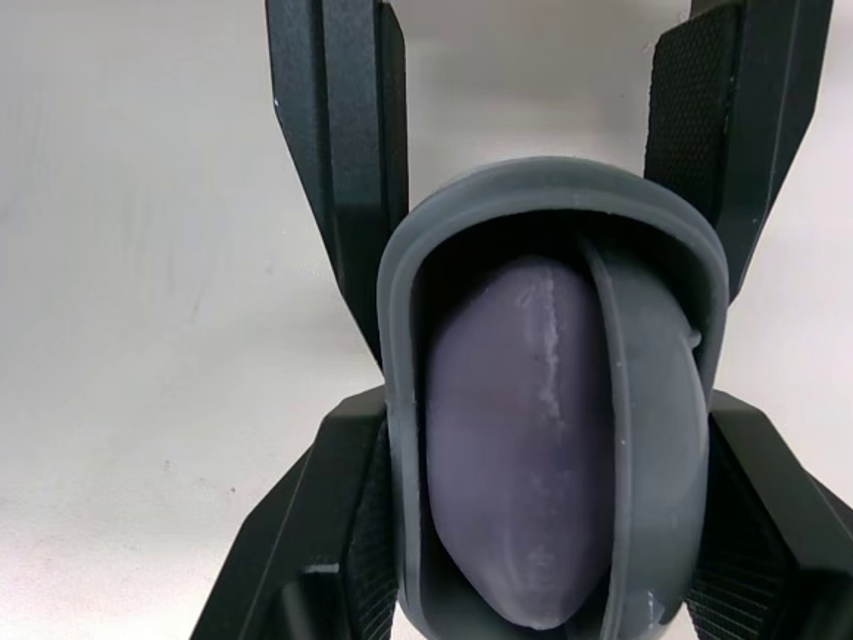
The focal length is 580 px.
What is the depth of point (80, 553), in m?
0.15
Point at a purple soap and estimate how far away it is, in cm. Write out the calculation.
Pixel: (518, 405)
Opposite edges: (515, 261), (524, 626)
Apparent size = sqrt((524 - 515)**2 + (626 - 261)**2) = 365 px
True size ~ 4.0 cm
Distance = focal length * true size / apparent size = 580 * 4.0 / 365 = 6.4 cm
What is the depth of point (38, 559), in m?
0.15
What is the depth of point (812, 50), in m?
0.07
